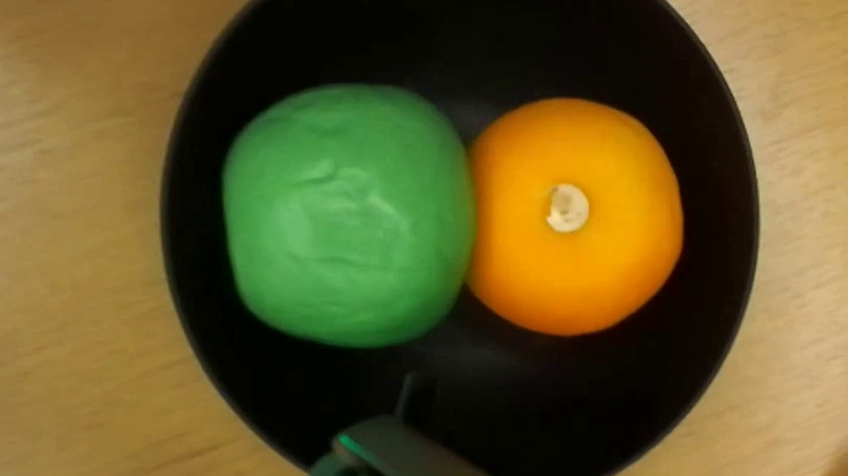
Cutting the photo along a vertical line between the orange fruit @ <576, 249> and the green ball, which half, right or left, would the orange fruit @ <576, 249> end up in?
A: right B: left
=> A: right
Is it wrong to say the green ball isn't to the right of the orange fruit @ <576, 249>?
A: no B: yes
=> A: no
